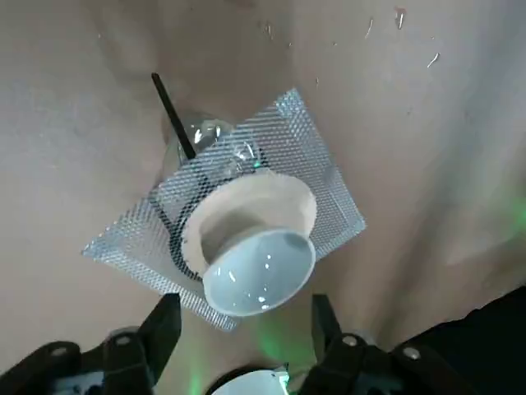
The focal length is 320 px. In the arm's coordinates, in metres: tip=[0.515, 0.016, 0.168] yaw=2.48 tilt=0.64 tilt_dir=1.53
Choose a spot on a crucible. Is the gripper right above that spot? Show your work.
Crucible: pixel (256, 267)
Going straight down, the gripper lands at: (234, 276)
Gap right in the picture ≈ 0.013 m
Gap up in the picture ≈ 0.001 m
Picture right, in the arm's axes = (cos(yaw), sin(yaw)) = (cos(2.48), sin(2.48)) = (-0.789, 0.614)
Picture up, in the arm's axes = (-sin(yaw), cos(yaw)) = (-0.614, -0.789)
Move = gap right × picture right + gap up × picture up = 0.013 × (-0.789, 0.614) + 0.001 × (-0.614, -0.789) = (-0.011, 0.007) m
Goal = tip + move = (0.515, 0.016) + (-0.011, 0.007) = (0.504, 0.023) m
Length of the move = √((-0.011)² + 0.007²) = 0.013 m
Lined up (within 0.02 m)? 0.013 < 0.02, so yes
